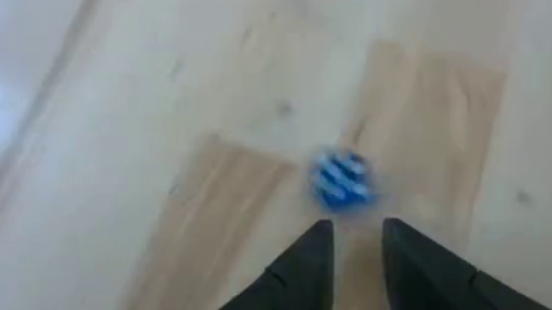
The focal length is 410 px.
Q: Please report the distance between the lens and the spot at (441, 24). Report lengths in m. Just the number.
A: 0.124
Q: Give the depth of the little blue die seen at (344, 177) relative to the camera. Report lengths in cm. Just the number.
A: 11.0
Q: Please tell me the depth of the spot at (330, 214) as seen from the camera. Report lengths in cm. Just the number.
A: 11.0
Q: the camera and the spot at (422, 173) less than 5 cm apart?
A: No
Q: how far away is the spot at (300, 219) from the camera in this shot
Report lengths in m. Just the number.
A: 0.112
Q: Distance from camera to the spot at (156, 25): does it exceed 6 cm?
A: Yes
